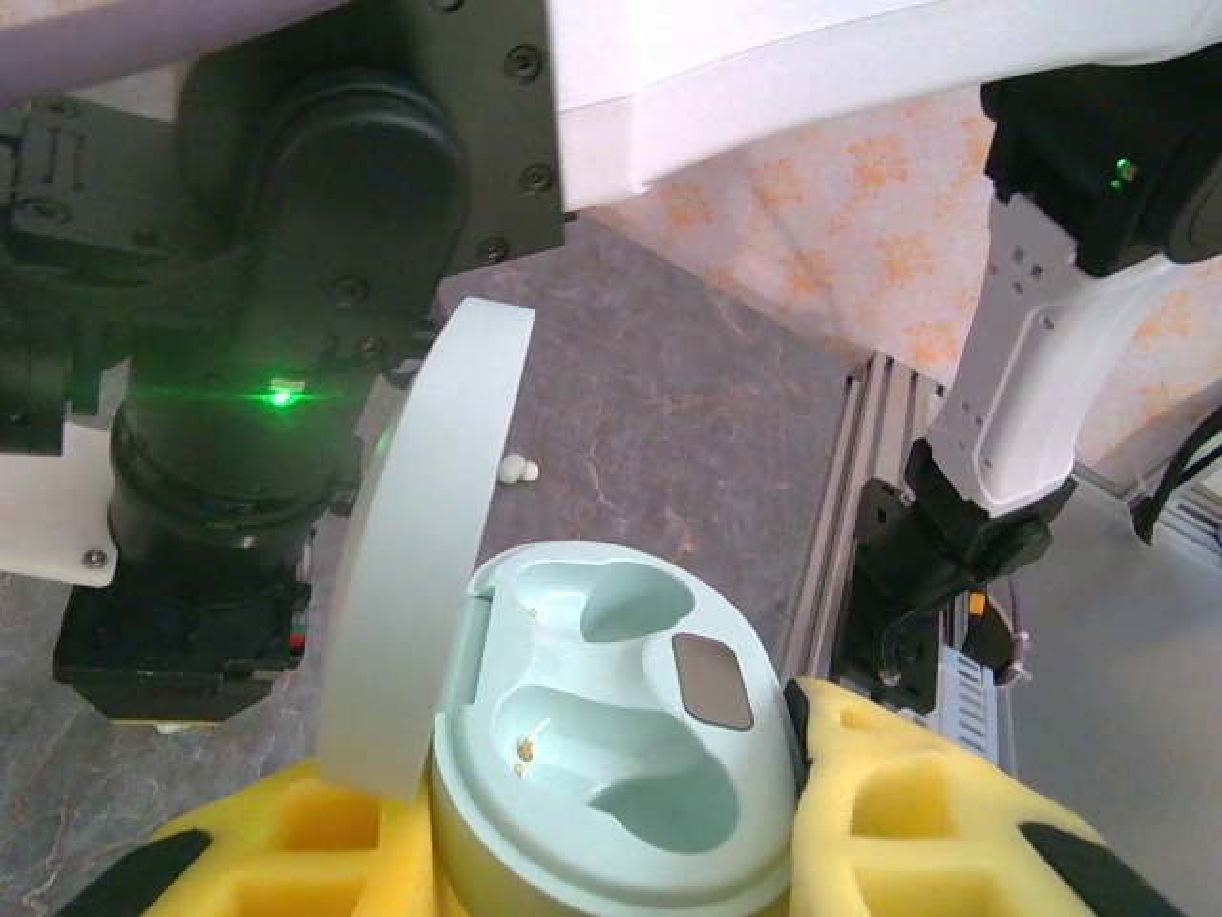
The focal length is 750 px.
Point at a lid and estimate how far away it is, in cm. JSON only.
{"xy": [430, 478], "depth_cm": 6.3}
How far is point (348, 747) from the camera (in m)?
0.062
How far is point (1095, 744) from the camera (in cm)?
51.1
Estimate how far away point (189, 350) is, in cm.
15.9
